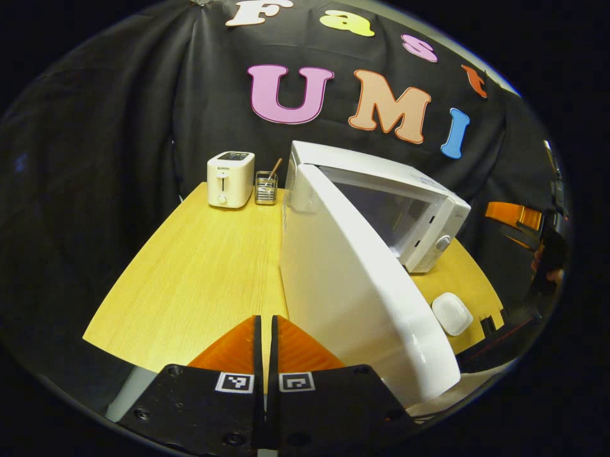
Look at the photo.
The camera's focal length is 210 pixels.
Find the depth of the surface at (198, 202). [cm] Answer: 57.9 centimeters from the camera.
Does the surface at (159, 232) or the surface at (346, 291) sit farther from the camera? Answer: The surface at (159, 232) is the more distant one.
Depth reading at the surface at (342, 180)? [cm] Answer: Estimated at 32.9 centimeters.
